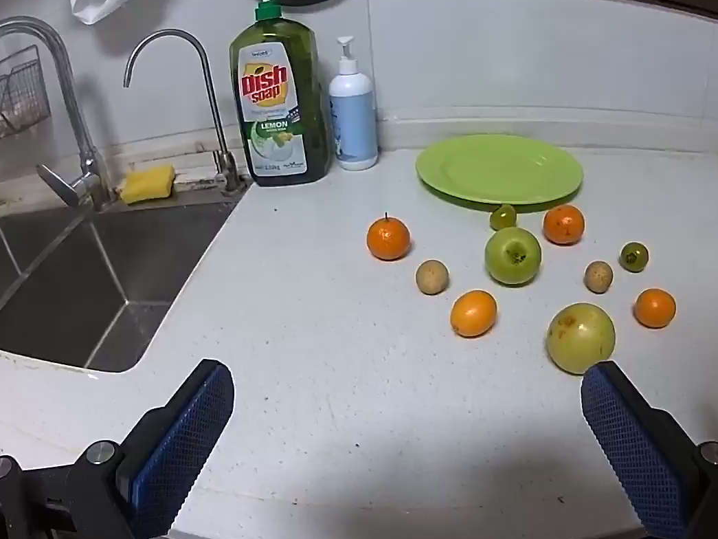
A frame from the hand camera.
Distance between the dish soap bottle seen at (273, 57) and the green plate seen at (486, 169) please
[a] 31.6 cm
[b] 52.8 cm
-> [a] 31.6 cm
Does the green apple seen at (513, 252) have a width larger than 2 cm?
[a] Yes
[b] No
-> [a] Yes
